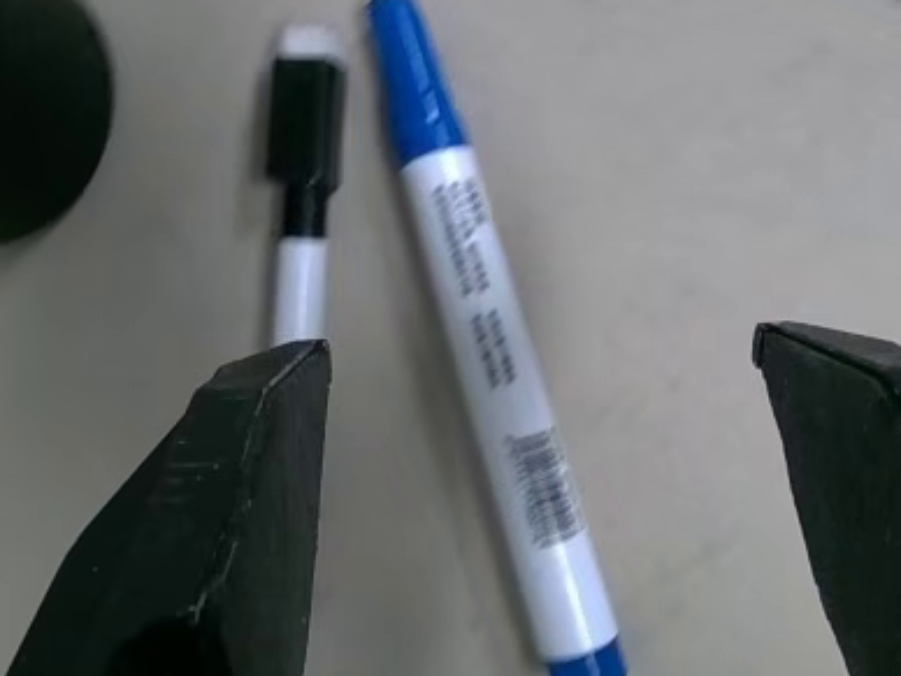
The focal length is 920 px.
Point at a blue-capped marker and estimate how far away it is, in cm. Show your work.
Position in the image: (484, 321)
Opposite edges: (452, 355), (527, 333)
Span in pixels = √((527 − 452)² + (355 − 333)²) = 78 px
True span ≈ 1.4 cm
Distance from the camera = focal length × true span / span in pixels = 920 × 1.4 / 78 = 16.5 cm
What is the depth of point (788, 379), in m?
0.10
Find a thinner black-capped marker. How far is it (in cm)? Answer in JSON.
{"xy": [303, 180], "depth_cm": 16.9}
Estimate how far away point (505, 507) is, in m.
0.16
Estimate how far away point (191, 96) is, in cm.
18.0
